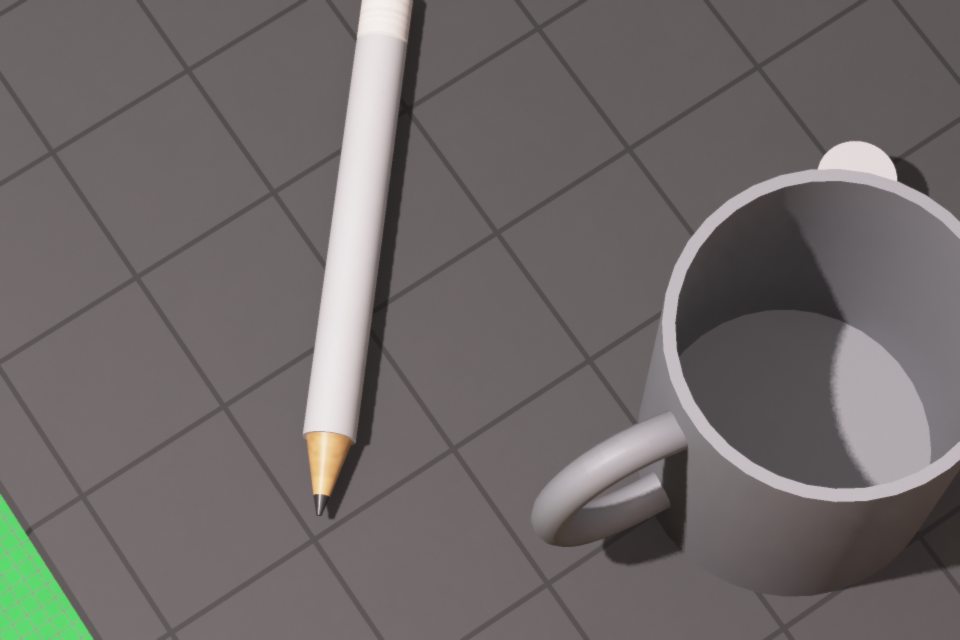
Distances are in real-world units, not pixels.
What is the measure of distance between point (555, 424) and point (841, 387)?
76 mm

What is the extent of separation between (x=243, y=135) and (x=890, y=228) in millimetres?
188

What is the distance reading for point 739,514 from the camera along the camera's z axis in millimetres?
615

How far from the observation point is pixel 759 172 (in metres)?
0.712

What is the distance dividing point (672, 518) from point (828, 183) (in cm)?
10.4

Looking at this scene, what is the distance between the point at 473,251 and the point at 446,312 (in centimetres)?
1.9

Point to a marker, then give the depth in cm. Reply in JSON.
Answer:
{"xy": [355, 241], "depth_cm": 69.0}

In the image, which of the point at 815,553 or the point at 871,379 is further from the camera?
the point at 871,379

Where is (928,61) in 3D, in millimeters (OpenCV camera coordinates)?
(124, -72, 723)

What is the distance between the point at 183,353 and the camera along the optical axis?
69.4 centimetres

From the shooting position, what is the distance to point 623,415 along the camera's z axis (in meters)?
0.690

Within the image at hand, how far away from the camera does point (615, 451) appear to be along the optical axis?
1.965ft

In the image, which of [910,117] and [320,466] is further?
[910,117]

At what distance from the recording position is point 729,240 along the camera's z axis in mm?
625

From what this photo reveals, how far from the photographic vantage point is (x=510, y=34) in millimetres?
725

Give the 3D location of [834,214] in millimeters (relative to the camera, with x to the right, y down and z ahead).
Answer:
(85, -25, 627)

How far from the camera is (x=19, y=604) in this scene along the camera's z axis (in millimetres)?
1312

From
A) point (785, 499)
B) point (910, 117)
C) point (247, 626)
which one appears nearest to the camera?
point (785, 499)
